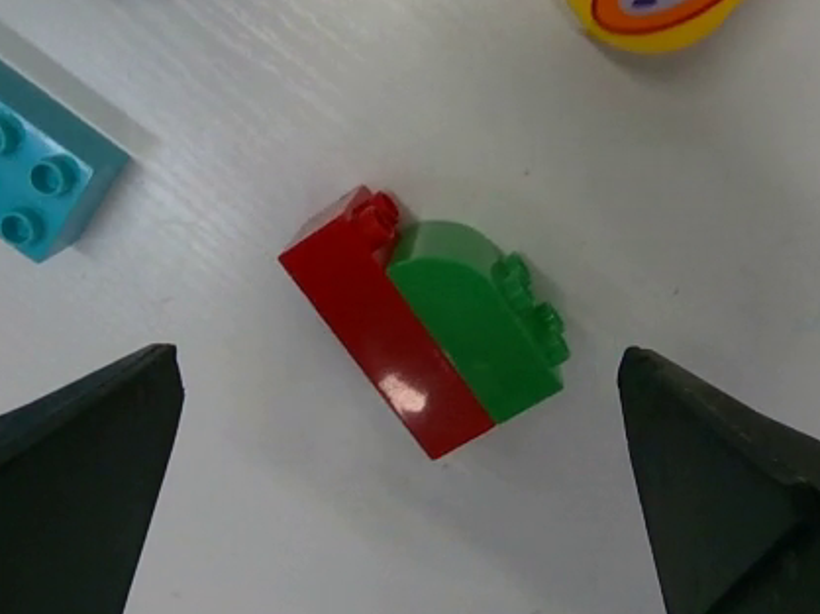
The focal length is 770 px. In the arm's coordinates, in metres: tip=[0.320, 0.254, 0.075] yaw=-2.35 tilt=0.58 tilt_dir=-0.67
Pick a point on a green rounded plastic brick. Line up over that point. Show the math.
Green rounded plastic brick: pixel (469, 291)
Going straight down, the gripper lands at: (411, 312)
Gap right in the image ~ 0.013 m
Gap up in the image ~ 0.006 m
Image right, in the arm's axes = (cos(yaw), sin(yaw)) = (cos(-2.35), sin(-2.35)) = (-0.703, -0.711)
Image up, in the arm's axes = (-sin(yaw), cos(yaw)) = (0.711, -0.703)
Move = gap right * image right + gap up * image up = 0.013 * (-0.703, -0.711) + 0.006 * (0.711, -0.703) = (-0.005, -0.013) m
Goal = tip + move = (0.320, 0.254) + (-0.005, -0.013) = (0.315, 0.241) m
Length of the move = sqrt((-0.005)**2 + (-0.013)**2) = 0.014 m
Already lined up (within 0.02 m)? 0.014 < 0.02, so yes
